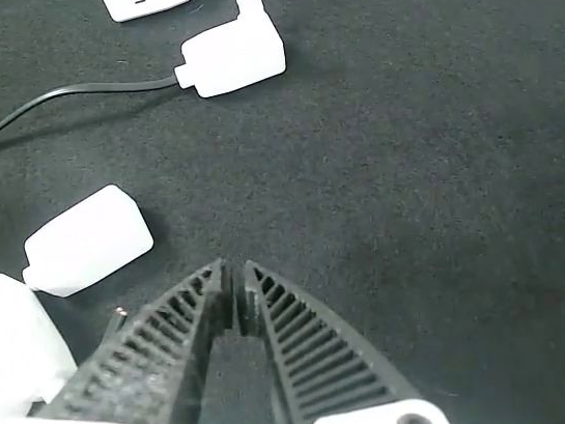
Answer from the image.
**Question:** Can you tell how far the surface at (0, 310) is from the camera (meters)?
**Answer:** ~0.18 m

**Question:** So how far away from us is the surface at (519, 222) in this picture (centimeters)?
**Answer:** ~20 cm

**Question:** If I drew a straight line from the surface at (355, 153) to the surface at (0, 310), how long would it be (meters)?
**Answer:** ~0.16 m

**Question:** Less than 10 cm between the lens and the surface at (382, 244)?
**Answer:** nope

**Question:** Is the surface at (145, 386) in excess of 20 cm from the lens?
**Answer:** nope

